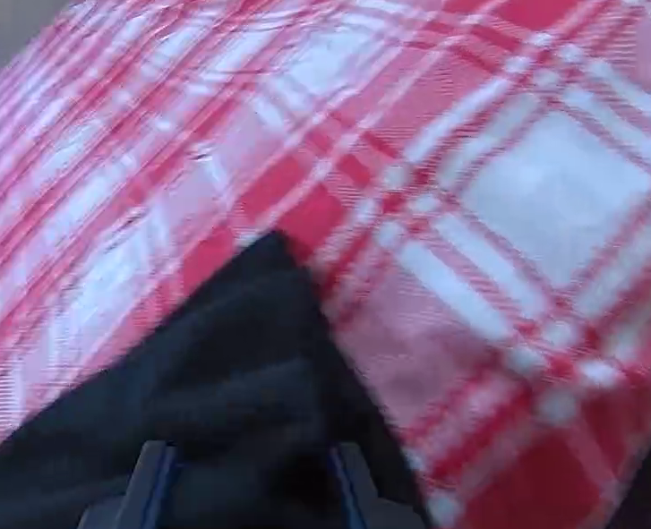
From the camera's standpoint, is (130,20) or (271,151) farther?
(130,20)

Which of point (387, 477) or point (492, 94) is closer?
point (387, 477)

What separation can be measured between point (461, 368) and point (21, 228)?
0.466m

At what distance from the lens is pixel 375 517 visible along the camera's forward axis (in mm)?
91

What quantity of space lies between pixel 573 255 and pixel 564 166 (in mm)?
27

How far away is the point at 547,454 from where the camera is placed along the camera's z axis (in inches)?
4.51

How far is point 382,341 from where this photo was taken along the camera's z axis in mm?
142

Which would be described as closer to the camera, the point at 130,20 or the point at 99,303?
the point at 99,303

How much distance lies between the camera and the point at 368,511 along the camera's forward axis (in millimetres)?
93

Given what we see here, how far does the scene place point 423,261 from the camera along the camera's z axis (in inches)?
5.76

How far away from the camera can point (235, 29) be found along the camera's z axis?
0.449m

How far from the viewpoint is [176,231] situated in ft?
0.809

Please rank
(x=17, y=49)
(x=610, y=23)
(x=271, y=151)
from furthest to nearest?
(x=17, y=49) > (x=271, y=151) > (x=610, y=23)

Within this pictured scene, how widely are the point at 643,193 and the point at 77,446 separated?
19.3 centimetres

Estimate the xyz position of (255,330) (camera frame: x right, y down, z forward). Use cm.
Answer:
(-1.9, 1.8, 14.5)

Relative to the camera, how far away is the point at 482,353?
0.125m

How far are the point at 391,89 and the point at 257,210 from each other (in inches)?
2.75

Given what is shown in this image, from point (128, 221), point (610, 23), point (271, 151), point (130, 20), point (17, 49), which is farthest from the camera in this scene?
point (17, 49)

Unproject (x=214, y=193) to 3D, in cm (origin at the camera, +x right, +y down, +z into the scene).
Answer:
(-5.0, -3.3, 24.6)

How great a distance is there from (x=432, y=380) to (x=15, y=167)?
0.635 m

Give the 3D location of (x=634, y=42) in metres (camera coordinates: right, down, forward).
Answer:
(0.100, -0.071, 0.145)

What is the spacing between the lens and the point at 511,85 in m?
0.161
